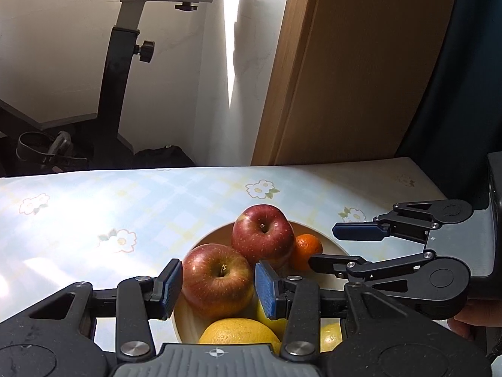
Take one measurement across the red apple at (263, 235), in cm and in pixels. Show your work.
Actual span ≈ 6.1 cm
Edge pixels: (241, 214), (287, 259)
Span in the image = √((287 - 241)² + (259 - 214)²) = 64 px
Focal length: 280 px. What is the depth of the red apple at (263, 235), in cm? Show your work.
Depth = focal length · actual span / span in the image = 280 · 6.1 / 64 = 26.7 cm
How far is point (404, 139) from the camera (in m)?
0.510
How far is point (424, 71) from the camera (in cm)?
37.9
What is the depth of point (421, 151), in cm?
50.7
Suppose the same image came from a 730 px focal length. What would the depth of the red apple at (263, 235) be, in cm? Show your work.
Depth = focal length · actual span / span in the image = 730 · 6.1 / 64 = 69.6 cm
